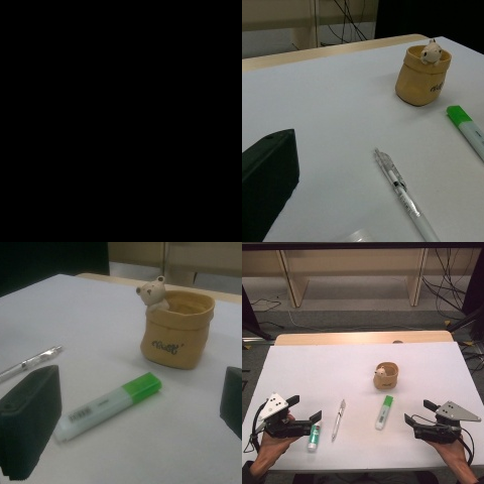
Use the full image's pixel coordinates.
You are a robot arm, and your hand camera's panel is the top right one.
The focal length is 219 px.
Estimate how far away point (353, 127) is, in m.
0.30
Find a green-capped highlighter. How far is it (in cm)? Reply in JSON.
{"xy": [473, 135], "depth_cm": 29.7}
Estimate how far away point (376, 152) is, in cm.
26.5
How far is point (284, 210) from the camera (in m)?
0.20
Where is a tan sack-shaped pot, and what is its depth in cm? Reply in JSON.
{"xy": [423, 76], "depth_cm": 32.8}
